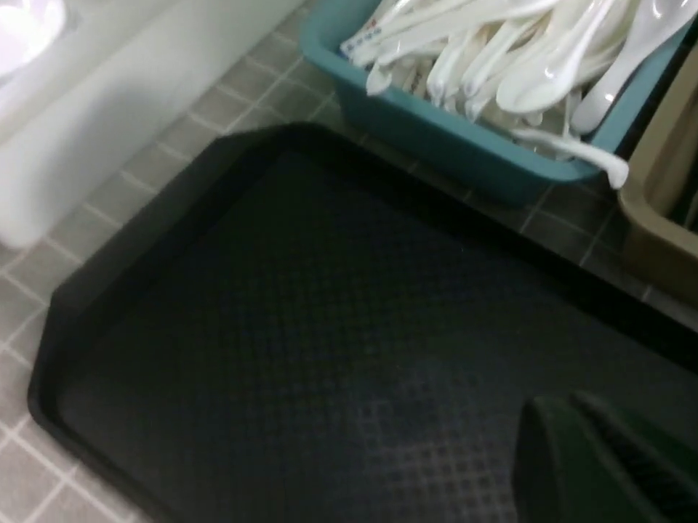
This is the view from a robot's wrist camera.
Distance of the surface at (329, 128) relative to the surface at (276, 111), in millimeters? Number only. 54
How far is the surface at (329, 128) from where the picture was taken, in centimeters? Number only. 53.0
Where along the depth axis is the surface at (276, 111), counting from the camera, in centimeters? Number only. 55.1
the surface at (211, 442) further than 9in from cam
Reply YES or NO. YES
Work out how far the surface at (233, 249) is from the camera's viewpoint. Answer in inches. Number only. 19.0
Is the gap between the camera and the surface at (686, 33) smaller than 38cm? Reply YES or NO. NO
